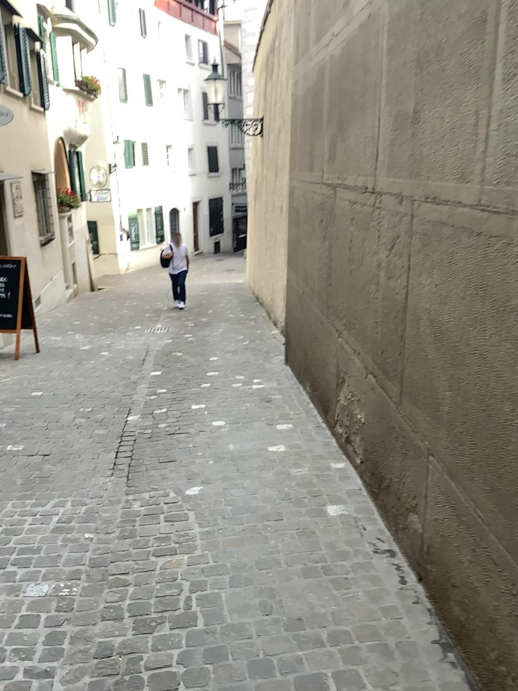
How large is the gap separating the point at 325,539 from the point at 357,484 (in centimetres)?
67

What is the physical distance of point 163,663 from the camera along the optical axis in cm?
226

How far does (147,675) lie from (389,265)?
1.92m

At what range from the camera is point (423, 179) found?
2538 mm

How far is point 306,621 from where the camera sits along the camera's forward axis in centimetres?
245

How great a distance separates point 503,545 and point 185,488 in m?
2.19

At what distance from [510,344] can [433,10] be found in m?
1.32

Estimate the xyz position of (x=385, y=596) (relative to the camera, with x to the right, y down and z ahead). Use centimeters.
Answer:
(48, 96, 259)

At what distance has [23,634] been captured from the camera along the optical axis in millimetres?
2439

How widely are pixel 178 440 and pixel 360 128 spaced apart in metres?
2.31

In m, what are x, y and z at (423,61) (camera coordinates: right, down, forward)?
(0.61, -1.05, 2.53)

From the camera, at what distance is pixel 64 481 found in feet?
12.7

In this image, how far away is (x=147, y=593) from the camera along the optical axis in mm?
2699

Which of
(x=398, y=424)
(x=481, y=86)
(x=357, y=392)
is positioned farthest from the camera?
(x=357, y=392)

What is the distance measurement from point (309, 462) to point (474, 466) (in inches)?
81.7

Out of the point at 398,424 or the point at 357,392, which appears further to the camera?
the point at 357,392

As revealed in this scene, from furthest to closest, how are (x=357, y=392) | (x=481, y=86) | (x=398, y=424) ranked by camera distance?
(x=357, y=392) > (x=398, y=424) > (x=481, y=86)

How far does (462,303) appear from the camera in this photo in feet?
7.14

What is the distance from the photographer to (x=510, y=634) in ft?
5.93

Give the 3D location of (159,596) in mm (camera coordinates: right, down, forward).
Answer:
(-392, 993, 2671)

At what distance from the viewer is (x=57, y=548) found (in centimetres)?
307
